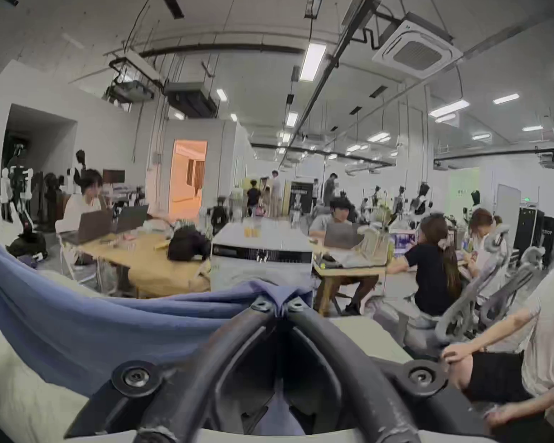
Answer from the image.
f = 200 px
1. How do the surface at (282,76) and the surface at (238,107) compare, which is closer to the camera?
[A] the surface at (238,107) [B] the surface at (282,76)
B
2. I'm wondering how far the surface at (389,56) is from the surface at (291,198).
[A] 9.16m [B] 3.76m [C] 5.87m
C
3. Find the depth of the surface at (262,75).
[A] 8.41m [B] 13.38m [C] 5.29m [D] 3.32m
C
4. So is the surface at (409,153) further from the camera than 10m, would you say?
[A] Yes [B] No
B
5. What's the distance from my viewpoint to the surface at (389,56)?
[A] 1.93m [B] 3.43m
A
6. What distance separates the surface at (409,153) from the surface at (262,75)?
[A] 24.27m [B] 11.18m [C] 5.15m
C
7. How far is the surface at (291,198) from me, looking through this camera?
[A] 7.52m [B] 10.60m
A
